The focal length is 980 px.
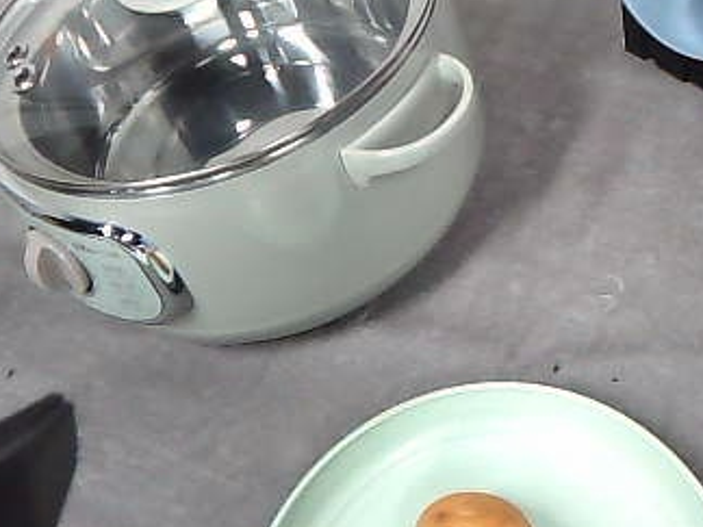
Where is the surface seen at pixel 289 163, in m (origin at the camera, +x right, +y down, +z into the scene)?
(-0.027, -0.043, 0.426)

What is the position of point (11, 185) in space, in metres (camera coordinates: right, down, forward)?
(-0.159, -0.038, 0.479)

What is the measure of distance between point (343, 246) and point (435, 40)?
0.351 ft

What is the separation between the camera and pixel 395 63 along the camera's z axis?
1.442 ft

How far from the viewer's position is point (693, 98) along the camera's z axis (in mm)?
552

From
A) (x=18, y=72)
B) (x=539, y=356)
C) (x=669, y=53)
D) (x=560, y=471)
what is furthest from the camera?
(x=669, y=53)

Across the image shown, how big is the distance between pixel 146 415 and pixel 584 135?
286 millimetres

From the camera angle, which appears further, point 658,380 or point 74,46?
point 74,46

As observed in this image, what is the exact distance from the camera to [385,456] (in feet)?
1.490

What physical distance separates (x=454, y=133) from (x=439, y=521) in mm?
165

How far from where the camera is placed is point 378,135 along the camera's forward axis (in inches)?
17.25

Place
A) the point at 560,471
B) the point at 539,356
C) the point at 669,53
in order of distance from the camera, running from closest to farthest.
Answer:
the point at 560,471
the point at 539,356
the point at 669,53

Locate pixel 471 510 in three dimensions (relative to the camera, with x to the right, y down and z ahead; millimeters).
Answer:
(48, 97, 393)

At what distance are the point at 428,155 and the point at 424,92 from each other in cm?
3.6

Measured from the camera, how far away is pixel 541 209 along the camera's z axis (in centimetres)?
53.4

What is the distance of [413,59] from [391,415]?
0.164 metres

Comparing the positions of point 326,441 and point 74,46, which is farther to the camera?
point 74,46

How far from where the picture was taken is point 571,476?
1.406 feet

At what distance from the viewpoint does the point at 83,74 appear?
545 mm

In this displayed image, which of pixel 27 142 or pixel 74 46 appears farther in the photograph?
pixel 74 46

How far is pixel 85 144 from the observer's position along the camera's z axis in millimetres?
538

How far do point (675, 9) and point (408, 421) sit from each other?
27.0cm

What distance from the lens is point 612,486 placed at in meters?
0.419
